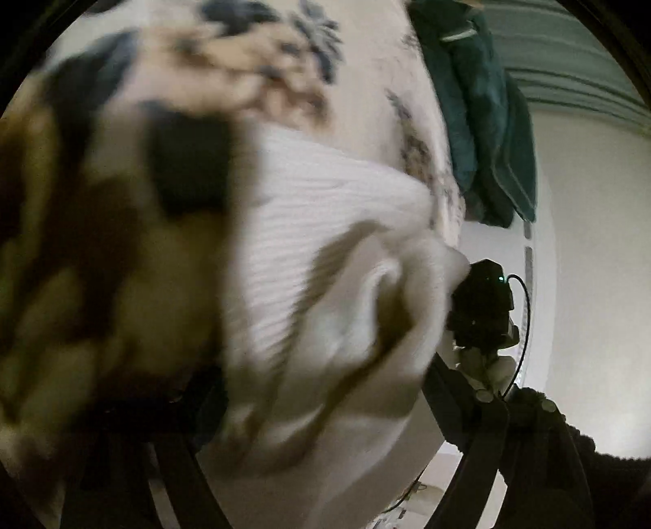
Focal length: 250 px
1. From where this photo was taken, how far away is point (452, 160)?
60.0 cm
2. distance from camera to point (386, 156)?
21.8 cm
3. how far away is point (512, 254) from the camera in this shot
81.7 cm
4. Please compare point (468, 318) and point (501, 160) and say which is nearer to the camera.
point (468, 318)
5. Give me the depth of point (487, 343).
26.9 cm
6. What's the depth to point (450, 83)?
39.3 cm
